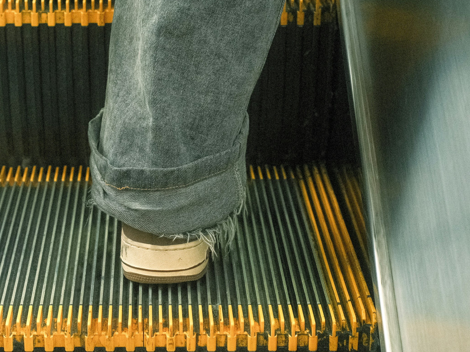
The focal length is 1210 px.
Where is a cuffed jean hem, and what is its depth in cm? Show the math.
Position in the image: (170, 189)
Endpoints: (91, 188), (245, 189)
Span in the image = sqrt((245 - 91)^2 + (189 - 188)^2) = 154 px
Actual span: about 14.5 cm
Distance = focal length * actual span / span in the image = 1210 * 14.5 / 154 = 113.9 cm
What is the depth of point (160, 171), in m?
1.114
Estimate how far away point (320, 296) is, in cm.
116.0
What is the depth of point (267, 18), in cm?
107.2
